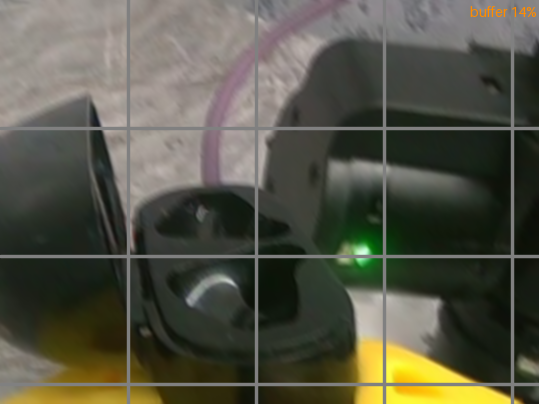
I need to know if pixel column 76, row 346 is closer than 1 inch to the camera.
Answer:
No
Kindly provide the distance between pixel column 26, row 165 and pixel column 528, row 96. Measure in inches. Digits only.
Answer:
6.5
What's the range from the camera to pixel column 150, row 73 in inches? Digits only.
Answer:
26.9
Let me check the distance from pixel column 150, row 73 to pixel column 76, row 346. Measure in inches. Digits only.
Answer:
24.5
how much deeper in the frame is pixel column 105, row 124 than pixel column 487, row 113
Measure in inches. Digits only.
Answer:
16.2
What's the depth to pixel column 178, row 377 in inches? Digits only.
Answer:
3.0
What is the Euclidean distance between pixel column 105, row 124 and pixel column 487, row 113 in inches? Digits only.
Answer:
17.8
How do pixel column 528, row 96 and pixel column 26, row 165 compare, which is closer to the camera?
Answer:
pixel column 26, row 165
